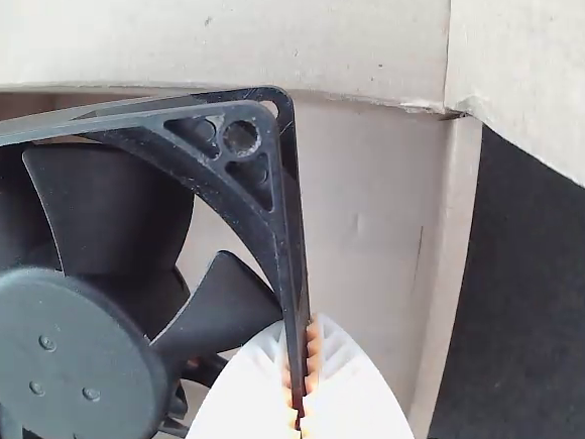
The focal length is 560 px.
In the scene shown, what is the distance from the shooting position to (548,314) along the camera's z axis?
7.67 inches

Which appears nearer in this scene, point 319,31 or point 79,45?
point 319,31

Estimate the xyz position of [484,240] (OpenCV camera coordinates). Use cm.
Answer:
(7.2, 0.8, 19.7)

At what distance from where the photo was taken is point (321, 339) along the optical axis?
136mm

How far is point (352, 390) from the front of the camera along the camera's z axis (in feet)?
0.391

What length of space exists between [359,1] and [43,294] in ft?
0.499

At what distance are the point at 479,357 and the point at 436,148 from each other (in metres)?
0.083

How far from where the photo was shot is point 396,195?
0.201 m

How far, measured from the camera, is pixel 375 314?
209 millimetres

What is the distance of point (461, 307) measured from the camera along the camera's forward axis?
202 mm

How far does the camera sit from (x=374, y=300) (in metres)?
0.208

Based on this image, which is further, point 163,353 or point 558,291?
point 558,291

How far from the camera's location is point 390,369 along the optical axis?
8.32 inches

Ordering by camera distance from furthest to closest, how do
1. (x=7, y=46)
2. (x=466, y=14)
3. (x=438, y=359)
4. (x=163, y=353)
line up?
(x=7, y=46) → (x=438, y=359) → (x=466, y=14) → (x=163, y=353)

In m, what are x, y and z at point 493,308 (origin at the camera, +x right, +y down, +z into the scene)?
(0.077, 0.034, 0.200)

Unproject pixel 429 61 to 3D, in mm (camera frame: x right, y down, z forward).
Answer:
(50, -59, 192)

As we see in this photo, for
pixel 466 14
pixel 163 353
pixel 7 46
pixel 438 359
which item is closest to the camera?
pixel 163 353

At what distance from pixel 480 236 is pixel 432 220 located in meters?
0.020

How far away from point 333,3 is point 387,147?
0.195ft

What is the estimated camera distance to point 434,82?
0.192m

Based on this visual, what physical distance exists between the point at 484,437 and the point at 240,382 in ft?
0.458

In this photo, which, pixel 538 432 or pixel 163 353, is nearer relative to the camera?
pixel 163 353

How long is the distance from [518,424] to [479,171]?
10.8 centimetres
